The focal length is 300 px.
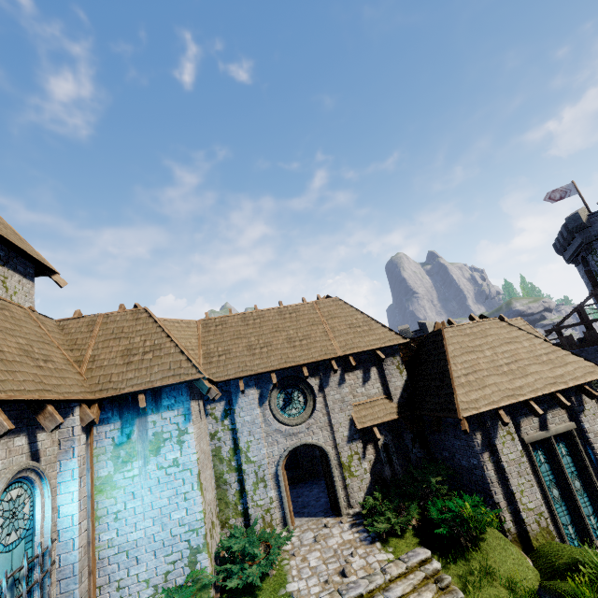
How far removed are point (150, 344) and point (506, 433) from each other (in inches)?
497

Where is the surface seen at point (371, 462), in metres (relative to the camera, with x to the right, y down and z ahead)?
(3.00, 6.79, 12.38)

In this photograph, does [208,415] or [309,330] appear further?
[309,330]

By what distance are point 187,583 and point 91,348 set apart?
23.9 feet

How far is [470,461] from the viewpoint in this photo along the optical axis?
10.7 metres

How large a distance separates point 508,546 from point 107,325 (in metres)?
14.8

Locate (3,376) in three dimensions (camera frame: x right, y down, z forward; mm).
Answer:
(-5676, 1479, 5738)

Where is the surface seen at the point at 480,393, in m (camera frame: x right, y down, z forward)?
(6.52, 3.40, 10.73)

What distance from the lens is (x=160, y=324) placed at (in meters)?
10.7

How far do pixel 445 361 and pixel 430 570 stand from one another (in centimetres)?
672

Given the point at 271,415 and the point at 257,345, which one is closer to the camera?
the point at 271,415

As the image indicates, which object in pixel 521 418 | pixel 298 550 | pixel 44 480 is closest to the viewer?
pixel 44 480

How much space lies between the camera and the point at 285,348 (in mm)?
13336

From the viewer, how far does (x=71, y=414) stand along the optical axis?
25.0 ft

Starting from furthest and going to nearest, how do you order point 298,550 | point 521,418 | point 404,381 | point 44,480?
point 404,381 > point 521,418 > point 298,550 > point 44,480

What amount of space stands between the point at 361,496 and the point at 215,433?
20.5 feet

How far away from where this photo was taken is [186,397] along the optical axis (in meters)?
9.28

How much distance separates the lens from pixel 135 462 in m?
8.52

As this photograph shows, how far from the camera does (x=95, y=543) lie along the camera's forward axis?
7832 mm

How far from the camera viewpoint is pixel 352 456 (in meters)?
12.2

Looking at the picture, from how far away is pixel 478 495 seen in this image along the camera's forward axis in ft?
32.7

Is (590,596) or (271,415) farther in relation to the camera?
(271,415)

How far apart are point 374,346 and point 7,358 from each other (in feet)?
39.4
